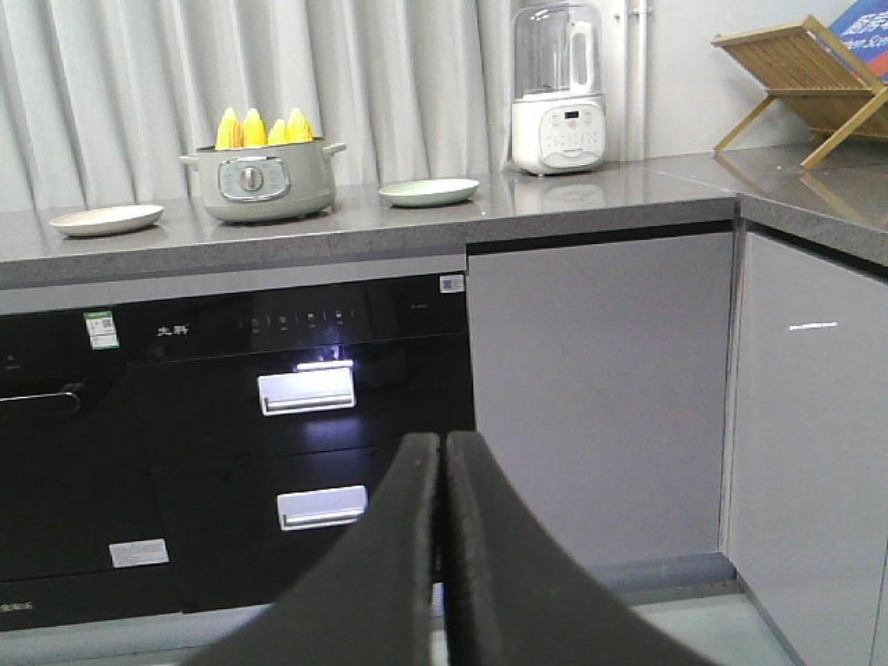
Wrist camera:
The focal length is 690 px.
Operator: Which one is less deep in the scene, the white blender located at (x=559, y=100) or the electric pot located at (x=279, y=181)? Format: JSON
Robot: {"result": "electric pot"}
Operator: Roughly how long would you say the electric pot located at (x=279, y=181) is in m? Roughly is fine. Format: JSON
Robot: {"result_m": 0.2}
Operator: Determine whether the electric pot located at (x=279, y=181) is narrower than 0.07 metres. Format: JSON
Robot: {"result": false}
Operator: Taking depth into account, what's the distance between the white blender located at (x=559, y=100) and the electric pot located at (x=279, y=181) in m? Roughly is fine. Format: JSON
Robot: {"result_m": 0.7}
